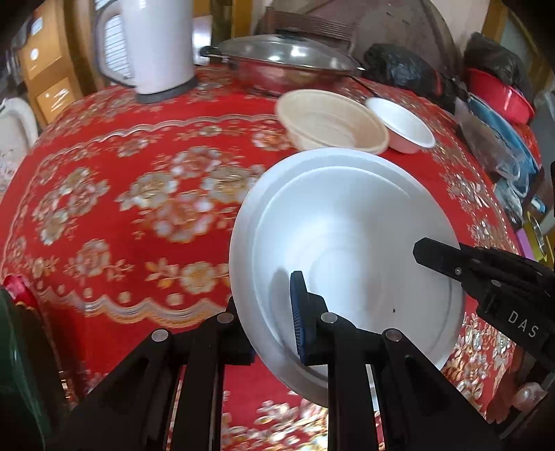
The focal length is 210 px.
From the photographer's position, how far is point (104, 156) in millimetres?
228

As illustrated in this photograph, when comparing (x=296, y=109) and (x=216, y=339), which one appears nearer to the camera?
(x=216, y=339)

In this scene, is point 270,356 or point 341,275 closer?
point 270,356

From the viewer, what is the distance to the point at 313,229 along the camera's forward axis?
152 mm

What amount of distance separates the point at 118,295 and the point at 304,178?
0.18 meters

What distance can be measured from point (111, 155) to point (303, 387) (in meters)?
0.34

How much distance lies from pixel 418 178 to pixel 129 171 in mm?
405

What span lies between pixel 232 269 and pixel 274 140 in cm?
21.8

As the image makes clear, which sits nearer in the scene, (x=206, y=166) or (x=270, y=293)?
(x=270, y=293)

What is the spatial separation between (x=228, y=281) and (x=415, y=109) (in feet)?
2.00

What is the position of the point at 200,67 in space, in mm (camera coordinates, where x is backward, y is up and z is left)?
(-407, 403, 187)

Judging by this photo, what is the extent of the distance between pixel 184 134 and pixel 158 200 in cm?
11.4

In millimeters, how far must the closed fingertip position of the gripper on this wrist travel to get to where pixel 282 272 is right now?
9

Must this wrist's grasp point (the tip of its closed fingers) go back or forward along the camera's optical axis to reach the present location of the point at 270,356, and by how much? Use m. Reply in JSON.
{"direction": "back", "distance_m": 0.057}

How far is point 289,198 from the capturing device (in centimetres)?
13.1

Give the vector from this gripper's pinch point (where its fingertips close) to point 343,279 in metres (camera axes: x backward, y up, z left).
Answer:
(-0.019, -0.004, -0.051)

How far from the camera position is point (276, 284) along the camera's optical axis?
0.411ft

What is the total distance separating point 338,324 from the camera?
0.252 feet

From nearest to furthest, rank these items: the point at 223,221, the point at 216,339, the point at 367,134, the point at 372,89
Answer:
1. the point at 216,339
2. the point at 223,221
3. the point at 367,134
4. the point at 372,89

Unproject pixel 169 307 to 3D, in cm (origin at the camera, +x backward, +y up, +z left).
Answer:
(-15.2, -6.5, 8.6)

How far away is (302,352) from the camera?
7.1 cm

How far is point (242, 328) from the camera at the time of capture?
0.256ft

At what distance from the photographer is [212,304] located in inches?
6.22

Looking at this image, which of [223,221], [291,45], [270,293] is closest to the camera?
[270,293]

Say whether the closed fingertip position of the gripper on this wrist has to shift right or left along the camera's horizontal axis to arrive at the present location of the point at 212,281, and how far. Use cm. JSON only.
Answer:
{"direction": "left", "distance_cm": 5.1}

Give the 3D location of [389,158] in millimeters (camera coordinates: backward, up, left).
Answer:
(-278, 105, -174)

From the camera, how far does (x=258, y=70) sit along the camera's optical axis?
26.4 centimetres
